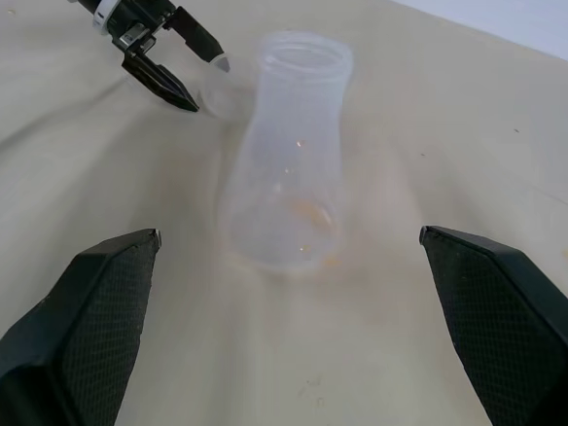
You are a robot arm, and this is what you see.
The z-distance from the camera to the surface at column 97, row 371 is 6cm.
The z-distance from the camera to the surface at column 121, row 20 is 28cm.
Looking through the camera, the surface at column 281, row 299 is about 22cm away.
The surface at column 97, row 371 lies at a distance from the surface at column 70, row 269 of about 2cm.
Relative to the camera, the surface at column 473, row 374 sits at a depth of 8cm.
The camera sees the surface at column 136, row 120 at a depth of 32cm.
